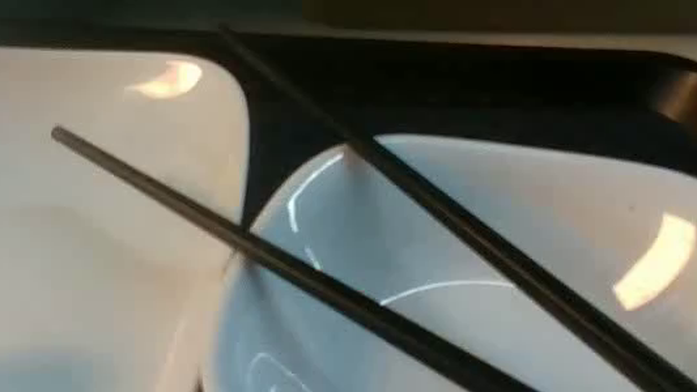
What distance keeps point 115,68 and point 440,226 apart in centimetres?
11.6

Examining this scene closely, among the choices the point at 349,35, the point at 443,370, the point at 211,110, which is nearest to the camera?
the point at 443,370

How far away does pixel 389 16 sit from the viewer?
1.341ft

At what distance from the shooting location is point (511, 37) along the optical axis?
0.408m

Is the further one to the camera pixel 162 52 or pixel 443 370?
pixel 162 52

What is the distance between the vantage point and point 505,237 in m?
0.306

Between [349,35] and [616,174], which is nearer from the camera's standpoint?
[616,174]

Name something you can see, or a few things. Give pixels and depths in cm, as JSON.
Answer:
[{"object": "dish", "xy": [620, 271], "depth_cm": 29.7}]

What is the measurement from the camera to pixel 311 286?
0.293 metres

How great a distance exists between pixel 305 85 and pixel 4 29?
11.2cm

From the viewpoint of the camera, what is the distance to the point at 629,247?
0.298 meters

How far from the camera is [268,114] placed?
0.368 m

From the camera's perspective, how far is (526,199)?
1.008 ft

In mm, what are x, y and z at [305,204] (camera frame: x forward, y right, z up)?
(305, -11, -2)

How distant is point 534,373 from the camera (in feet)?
0.939

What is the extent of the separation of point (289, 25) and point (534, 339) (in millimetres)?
167

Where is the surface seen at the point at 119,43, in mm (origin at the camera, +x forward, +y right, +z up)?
(387, -75, 50)

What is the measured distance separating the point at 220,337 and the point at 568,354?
8.5cm
